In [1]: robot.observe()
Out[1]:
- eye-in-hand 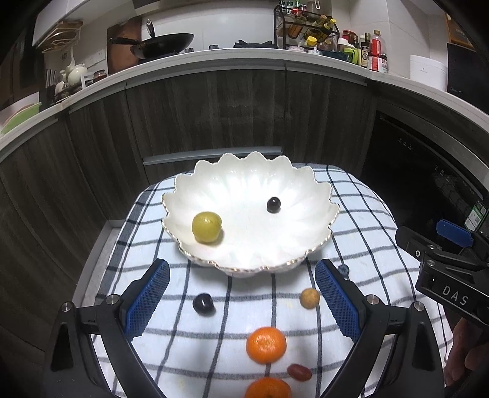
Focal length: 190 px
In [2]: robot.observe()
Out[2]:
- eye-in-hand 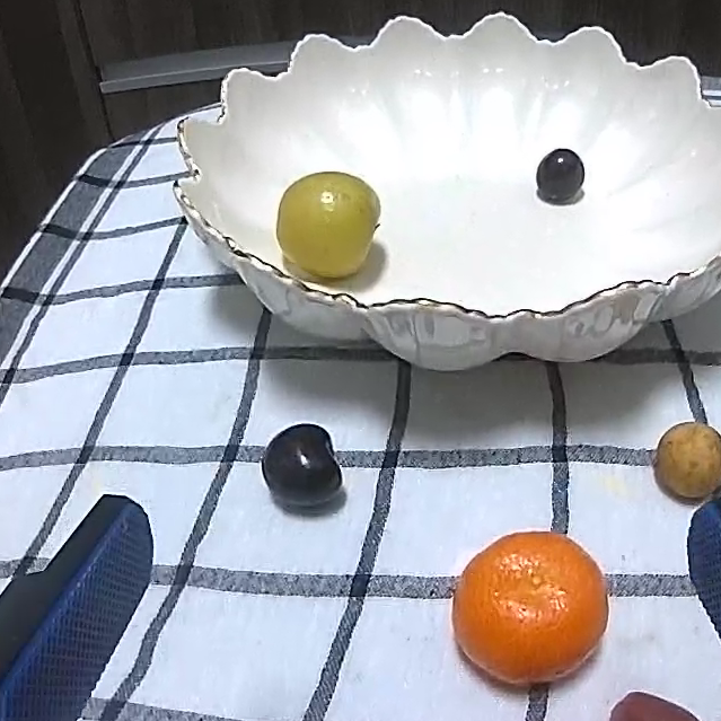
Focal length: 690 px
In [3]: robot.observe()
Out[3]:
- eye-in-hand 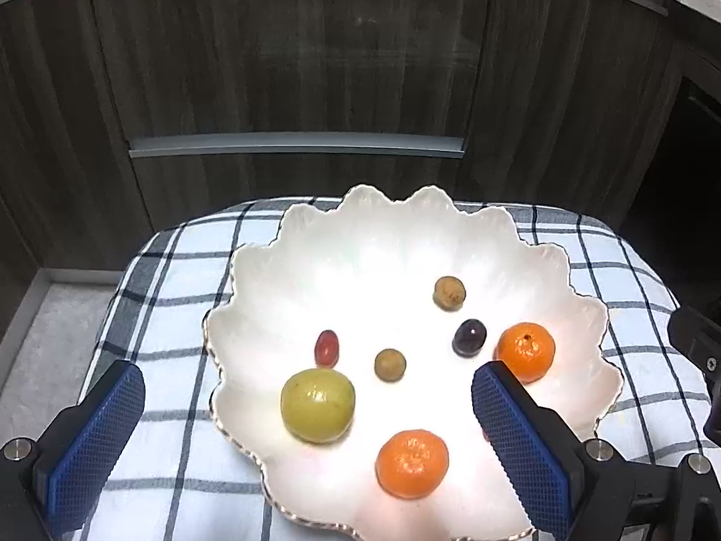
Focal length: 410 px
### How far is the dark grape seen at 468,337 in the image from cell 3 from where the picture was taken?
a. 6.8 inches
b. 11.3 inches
b. 11.3 inches

